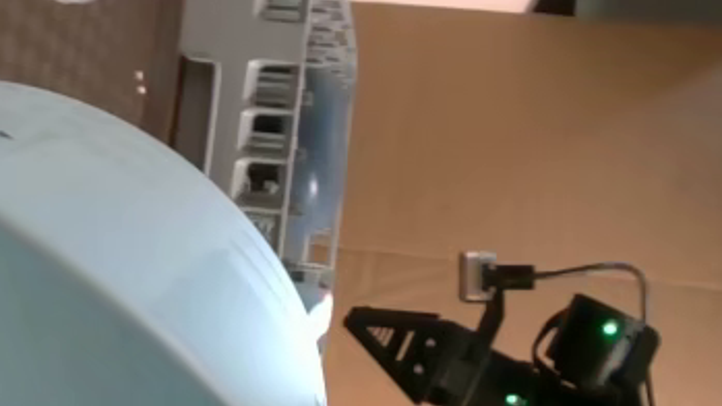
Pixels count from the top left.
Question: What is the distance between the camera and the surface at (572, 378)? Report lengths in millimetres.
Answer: 514

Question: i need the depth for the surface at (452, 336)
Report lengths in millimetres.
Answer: 494

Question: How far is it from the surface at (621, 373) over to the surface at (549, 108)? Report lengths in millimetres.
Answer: 661

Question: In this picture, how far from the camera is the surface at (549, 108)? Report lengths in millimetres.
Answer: 1103

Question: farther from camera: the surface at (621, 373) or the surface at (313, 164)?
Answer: surface at (313, 164)

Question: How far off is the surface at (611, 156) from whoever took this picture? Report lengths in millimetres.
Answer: 1096

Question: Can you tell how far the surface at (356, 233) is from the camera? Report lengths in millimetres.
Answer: 1099

